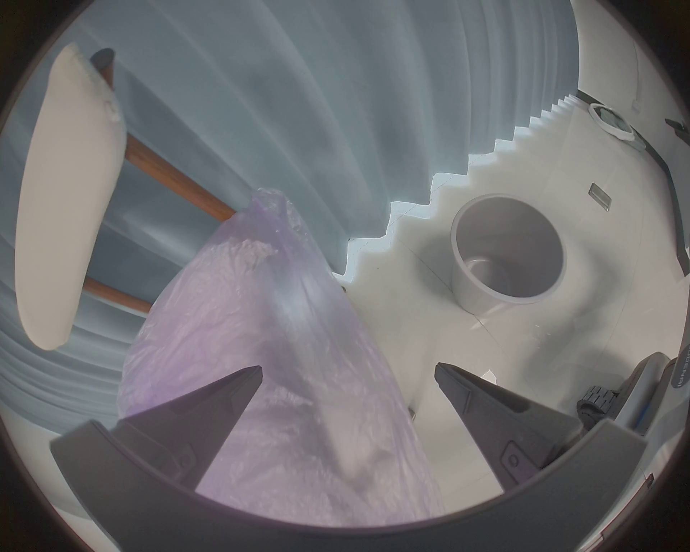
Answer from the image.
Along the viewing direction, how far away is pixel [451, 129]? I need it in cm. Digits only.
50.1
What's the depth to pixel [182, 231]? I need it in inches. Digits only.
12.0
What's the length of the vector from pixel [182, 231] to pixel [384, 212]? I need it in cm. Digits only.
66.9
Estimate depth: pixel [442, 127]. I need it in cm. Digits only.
50.6
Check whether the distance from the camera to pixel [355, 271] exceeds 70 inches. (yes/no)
No.
